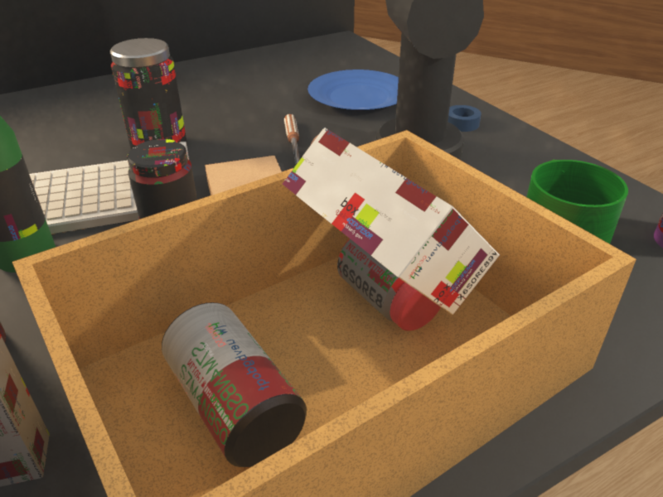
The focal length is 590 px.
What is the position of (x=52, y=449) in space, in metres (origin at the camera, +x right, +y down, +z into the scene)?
(-0.211, 0.152, 0.443)

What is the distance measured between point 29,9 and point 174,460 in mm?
828

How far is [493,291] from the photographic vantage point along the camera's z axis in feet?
1.84

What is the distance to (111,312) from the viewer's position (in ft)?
1.61

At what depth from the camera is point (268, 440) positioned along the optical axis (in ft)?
1.35

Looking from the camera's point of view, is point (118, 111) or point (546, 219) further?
point (118, 111)

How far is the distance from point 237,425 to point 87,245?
0.18 metres

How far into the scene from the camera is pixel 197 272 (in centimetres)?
52.3

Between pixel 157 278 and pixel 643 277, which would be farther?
pixel 643 277

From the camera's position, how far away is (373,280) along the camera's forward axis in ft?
1.72

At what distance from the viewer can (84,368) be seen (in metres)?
0.50

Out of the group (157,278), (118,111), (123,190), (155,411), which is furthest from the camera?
(118,111)

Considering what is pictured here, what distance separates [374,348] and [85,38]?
80.3 cm

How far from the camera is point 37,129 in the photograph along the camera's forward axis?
0.88m

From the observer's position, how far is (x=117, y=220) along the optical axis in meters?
0.68

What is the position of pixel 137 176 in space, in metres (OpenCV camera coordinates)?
(-0.201, -0.074, 0.608)

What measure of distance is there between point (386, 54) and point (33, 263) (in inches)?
34.10

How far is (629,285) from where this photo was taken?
1.938ft

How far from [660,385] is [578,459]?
0.362 ft

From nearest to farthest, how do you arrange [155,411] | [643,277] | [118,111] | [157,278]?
[155,411] < [157,278] < [643,277] < [118,111]

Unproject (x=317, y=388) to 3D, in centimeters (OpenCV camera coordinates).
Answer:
(-1.1, 11.6, 48.5)

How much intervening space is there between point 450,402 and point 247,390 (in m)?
0.14
